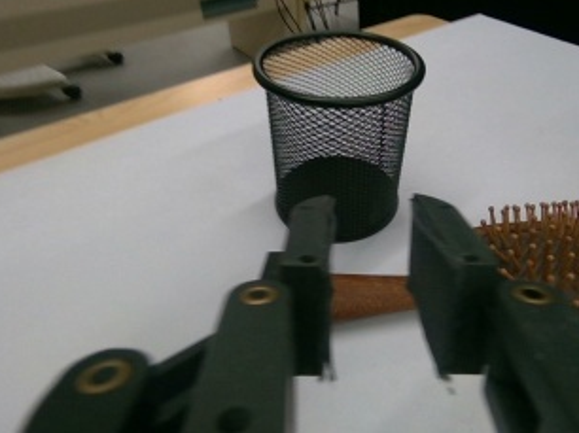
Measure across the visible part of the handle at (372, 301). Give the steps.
Physical span ≈ 2.0 cm
Edge pixels: (372, 277), (372, 316)
Span in pixels = 316 - 277 = 39 px
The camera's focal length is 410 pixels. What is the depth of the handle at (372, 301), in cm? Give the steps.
Distance = focal length · physical span / span in pixels = 410 · 2.0 / 39 = 21.0 cm
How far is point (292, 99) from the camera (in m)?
0.191
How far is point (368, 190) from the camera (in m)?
0.233
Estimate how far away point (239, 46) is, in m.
2.006
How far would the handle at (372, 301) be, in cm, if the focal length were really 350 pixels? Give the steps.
Distance = focal length · physical span / span in pixels = 350 · 2.0 / 39 = 17.9 cm
